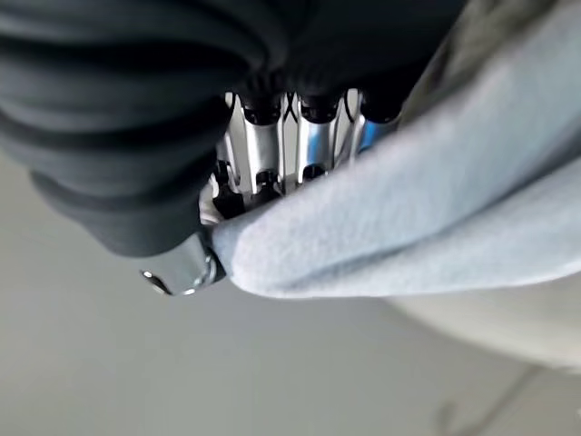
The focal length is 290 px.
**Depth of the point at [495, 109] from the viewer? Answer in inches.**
Around 2.9 inches.

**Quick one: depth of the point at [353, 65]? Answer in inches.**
Close to 3.1 inches.

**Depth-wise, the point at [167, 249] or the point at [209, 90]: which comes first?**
the point at [209, 90]

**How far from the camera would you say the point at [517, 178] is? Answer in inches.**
3.3 inches.

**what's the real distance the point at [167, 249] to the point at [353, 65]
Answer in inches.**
I'd say 3.1 inches.

